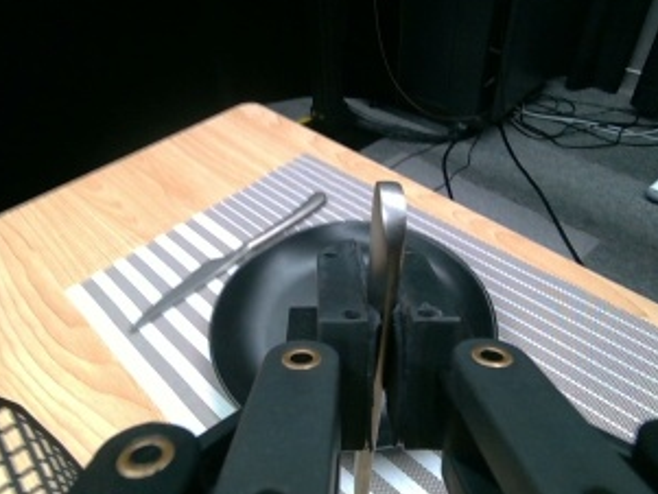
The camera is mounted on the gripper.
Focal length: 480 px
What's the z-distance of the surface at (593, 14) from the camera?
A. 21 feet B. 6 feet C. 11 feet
B
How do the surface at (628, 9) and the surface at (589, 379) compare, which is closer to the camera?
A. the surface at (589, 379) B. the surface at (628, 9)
A
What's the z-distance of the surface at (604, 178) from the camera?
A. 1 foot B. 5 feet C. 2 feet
B
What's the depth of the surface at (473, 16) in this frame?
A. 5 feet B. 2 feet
A
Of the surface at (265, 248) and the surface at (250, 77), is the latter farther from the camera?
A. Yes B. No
A
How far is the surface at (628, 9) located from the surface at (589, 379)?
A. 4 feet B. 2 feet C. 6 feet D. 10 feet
C
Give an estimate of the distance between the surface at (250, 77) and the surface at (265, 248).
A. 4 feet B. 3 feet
A
